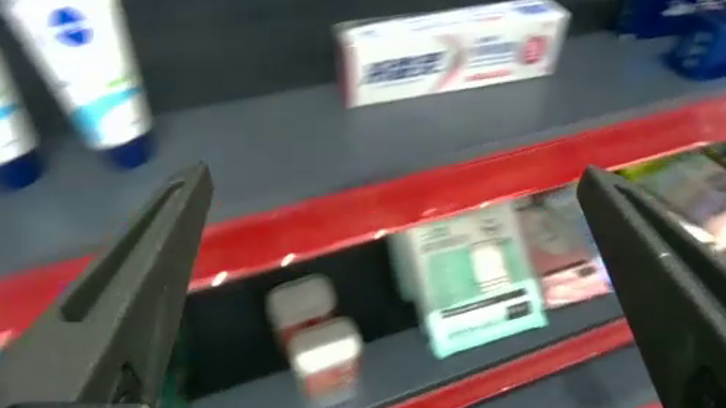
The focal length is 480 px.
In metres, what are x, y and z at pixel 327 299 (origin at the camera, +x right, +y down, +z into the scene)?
(-0.047, 0.127, 0.647)

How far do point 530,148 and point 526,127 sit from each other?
0.02 metres

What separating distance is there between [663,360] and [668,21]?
19.48 inches

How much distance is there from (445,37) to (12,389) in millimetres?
361

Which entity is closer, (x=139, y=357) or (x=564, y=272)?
(x=139, y=357)

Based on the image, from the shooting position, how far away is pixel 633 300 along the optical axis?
105 mm

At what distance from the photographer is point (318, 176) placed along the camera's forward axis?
32.6cm

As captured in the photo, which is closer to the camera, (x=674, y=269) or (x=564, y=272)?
(x=674, y=269)

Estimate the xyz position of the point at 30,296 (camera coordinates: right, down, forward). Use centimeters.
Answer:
(-18.9, 5.2, 27.4)

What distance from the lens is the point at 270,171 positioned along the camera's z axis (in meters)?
0.33

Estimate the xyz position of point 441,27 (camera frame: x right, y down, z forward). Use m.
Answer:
(0.061, -0.137, 0.373)

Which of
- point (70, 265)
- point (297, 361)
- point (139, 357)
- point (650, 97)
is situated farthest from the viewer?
point (297, 361)

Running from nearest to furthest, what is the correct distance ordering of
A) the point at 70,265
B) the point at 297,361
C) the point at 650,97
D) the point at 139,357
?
the point at 139,357 → the point at 70,265 → the point at 650,97 → the point at 297,361

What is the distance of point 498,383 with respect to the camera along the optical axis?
0.67 m

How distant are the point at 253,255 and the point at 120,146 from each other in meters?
0.12

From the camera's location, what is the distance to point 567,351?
68.8 centimetres

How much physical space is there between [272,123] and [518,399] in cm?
88.7

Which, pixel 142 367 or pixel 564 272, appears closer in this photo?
pixel 142 367

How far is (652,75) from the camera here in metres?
0.41

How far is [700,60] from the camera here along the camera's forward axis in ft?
1.30

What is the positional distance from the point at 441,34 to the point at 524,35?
73 millimetres

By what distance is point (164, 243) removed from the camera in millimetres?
99

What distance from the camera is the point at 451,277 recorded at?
0.66 meters
